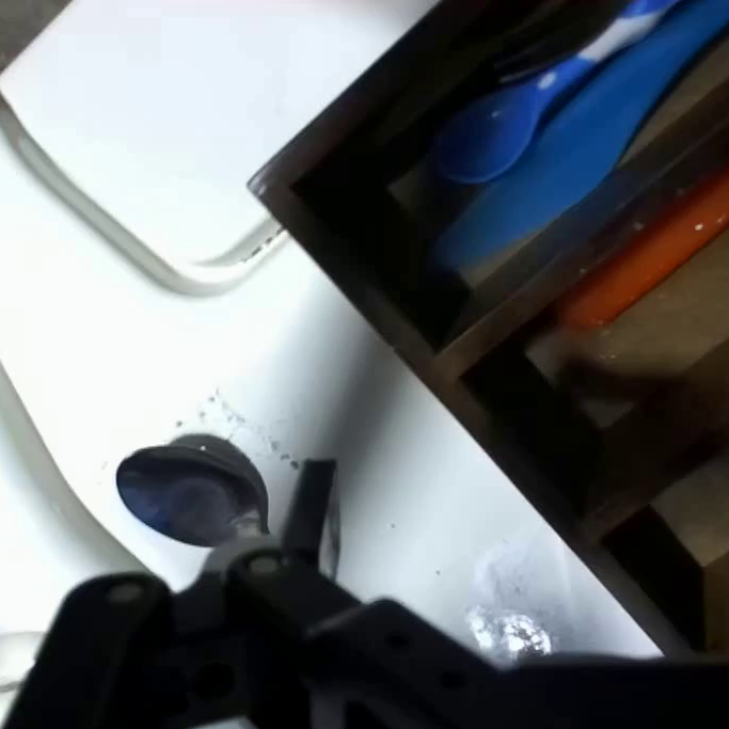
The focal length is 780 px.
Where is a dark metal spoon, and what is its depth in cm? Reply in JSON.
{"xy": [191, 491], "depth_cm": 27.2}
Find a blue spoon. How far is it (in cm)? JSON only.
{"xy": [491, 140], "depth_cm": 23.2}
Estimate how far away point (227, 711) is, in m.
0.116
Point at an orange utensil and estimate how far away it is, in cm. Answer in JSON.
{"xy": [699, 231], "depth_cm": 24.7}
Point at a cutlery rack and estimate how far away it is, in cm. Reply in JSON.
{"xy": [433, 367], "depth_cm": 22.2}
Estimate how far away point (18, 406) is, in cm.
29.8
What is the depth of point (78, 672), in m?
0.091
